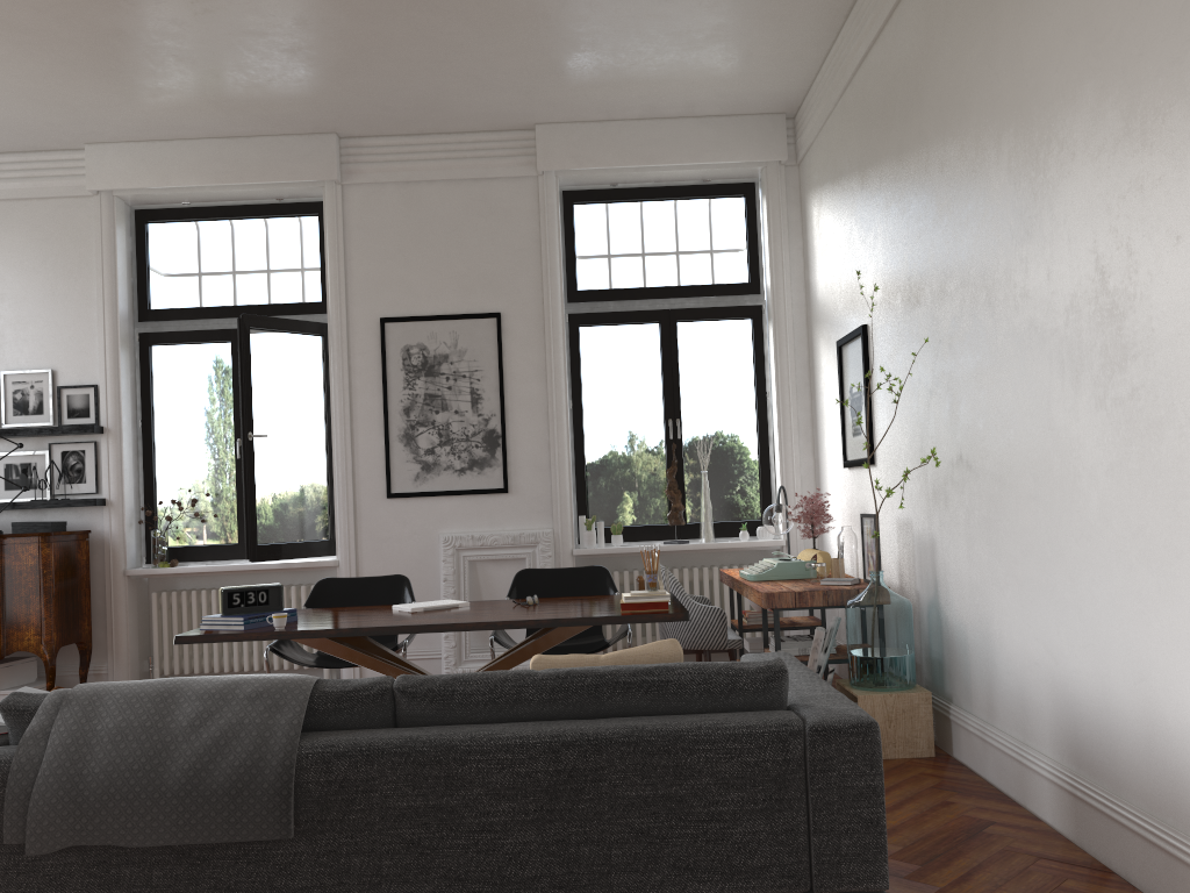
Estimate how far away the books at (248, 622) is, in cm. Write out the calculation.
Edge pixels: (200, 625), (297, 619)
True size ≈ 44.8 cm
Size in pixels = √((297 − 200)² + (625 − 619)²) = 97 px
Focal length ≈ 1030 px
Distance = focal length × true size / size in pixels = 1030 × 44.8 / 97 = 475.7 cm
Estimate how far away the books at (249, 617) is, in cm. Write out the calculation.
Edge pixels: (202, 622), (296, 613)
True size ≈ 43.7 cm
Size in pixels = √((296 − 202)² + (622 − 613)²) = 94 px
Distance = focal length × true size / size in pixels = 1030 × 43.7 / 94 = 478.8 cm
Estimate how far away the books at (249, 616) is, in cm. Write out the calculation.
Edge pixels: (202, 619), (296, 611)
True size ≈ 43.4 cm
Size in pixels = √((296 − 202)² + (619 − 611)²) = 94 px
Distance = focal length × true size / size in pixels = 1030 × 43.4 / 94 = 475.6 cm
